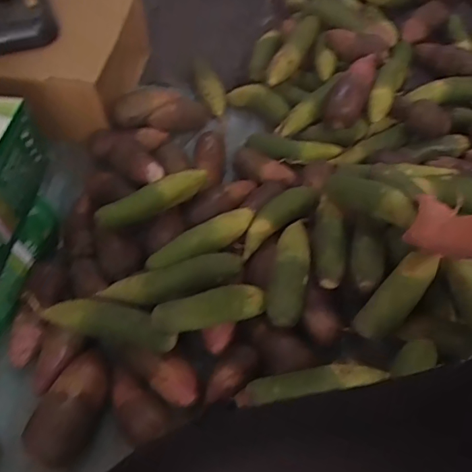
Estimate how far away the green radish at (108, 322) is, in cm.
66.9
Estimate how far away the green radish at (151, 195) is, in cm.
82.7
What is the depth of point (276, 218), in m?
0.779
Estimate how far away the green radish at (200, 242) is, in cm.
76.3
